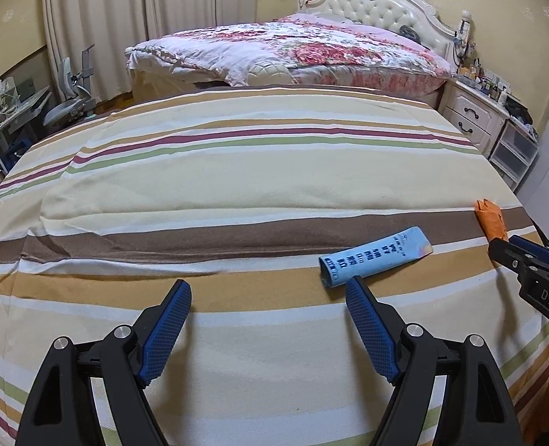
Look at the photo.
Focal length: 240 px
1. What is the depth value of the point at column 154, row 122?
In camera coordinates, the point at column 154, row 122 has a depth of 0.253 m.
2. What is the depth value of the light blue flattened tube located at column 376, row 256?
In camera coordinates, the light blue flattened tube located at column 376, row 256 has a depth of 0.131 m.
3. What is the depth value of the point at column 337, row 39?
In camera coordinates, the point at column 337, row 39 has a depth of 0.875 m.
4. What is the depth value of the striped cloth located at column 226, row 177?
In camera coordinates, the striped cloth located at column 226, row 177 has a depth of 0.185 m.
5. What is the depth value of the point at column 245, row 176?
In camera coordinates, the point at column 245, row 176 has a depth of 0.186 m.
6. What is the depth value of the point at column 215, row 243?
In camera coordinates, the point at column 215, row 243 has a depth of 0.146 m.
